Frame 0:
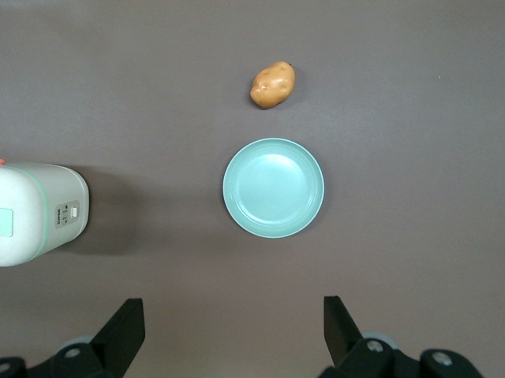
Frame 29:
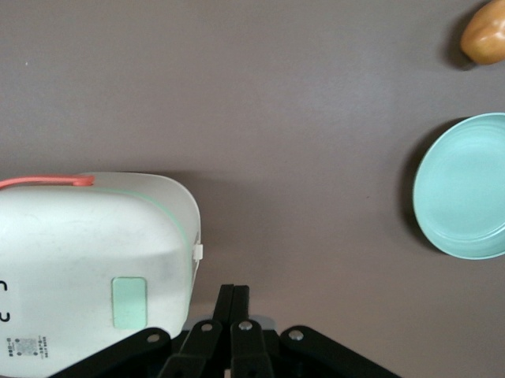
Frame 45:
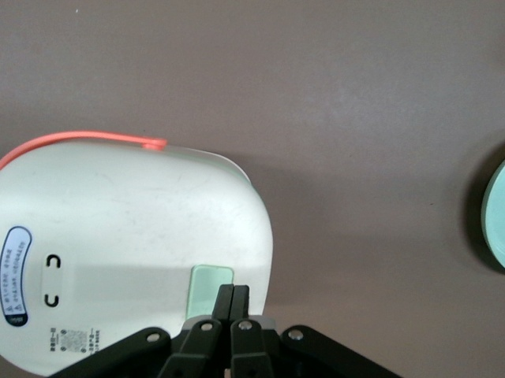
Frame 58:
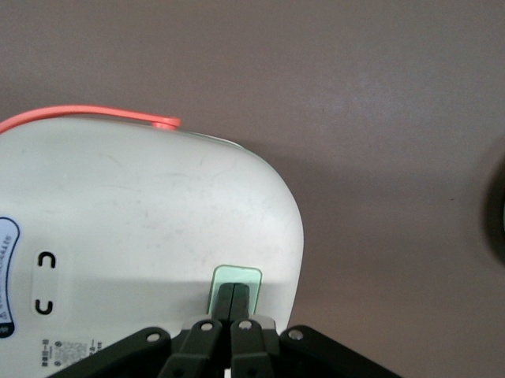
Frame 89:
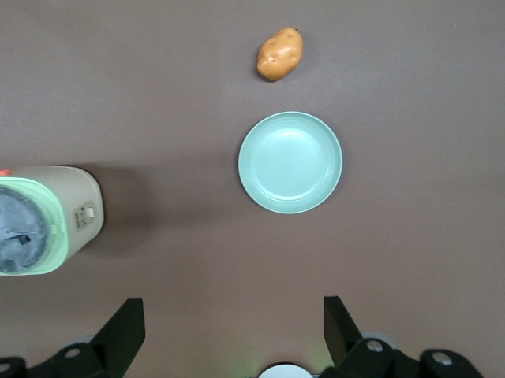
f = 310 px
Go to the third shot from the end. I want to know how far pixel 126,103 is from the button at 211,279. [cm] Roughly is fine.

~24cm.

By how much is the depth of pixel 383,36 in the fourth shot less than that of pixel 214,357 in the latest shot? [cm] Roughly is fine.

40cm.

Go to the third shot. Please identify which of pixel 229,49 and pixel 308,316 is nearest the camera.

Pixel 229,49.

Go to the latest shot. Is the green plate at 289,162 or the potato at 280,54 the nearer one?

The potato.

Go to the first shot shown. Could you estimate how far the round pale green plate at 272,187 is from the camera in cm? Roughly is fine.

~62cm.

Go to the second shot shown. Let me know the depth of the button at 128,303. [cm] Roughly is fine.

~23cm.

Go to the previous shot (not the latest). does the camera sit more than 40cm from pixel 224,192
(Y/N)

N.

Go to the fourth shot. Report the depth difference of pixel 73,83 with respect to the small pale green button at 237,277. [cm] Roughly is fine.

~14cm.

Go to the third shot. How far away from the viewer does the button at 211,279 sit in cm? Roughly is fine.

~19cm.

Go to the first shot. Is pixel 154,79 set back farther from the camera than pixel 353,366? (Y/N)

Y.

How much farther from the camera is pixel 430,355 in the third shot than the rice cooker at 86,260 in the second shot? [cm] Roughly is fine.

20cm.

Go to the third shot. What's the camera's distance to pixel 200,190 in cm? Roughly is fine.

~18cm.

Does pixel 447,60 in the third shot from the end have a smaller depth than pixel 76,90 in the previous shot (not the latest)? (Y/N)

N.

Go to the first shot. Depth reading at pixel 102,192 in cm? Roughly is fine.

~64cm.

